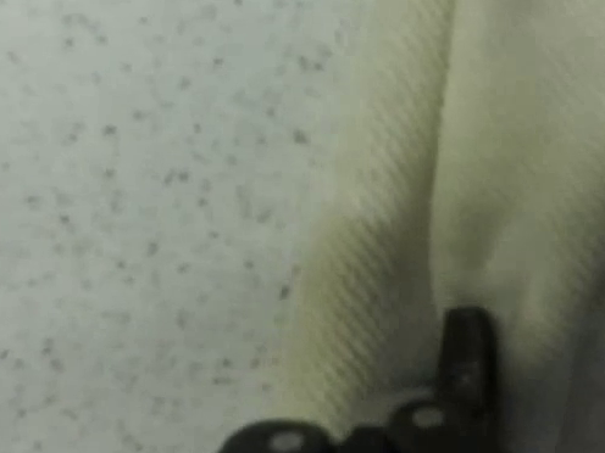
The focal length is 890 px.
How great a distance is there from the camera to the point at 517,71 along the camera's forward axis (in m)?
0.151

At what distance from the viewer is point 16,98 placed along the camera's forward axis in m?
0.165

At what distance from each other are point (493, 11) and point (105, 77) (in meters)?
0.067

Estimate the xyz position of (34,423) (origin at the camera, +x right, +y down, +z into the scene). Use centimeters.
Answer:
(-4.8, 3.6, 17.7)

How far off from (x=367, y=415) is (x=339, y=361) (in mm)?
12

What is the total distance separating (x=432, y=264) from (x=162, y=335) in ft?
0.169

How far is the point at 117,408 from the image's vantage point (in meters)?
0.176

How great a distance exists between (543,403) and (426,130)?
5.6cm

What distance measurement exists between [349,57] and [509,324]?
56mm

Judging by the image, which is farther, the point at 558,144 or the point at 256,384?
the point at 256,384

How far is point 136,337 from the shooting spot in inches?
6.83

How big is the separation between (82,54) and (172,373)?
59 mm

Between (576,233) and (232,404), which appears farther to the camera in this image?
(232,404)

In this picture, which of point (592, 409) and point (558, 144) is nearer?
point (558, 144)

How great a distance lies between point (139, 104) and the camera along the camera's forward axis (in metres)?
0.164

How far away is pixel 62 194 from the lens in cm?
16.8

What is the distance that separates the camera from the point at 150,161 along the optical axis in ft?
0.546

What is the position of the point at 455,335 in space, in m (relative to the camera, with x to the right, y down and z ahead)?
(0.025, 0.018, 0.147)

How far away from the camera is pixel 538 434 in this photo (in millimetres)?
165

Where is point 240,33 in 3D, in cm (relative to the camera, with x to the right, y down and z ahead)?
(-1.0, -3.4, 16.1)

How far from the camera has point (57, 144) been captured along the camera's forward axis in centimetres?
16.6
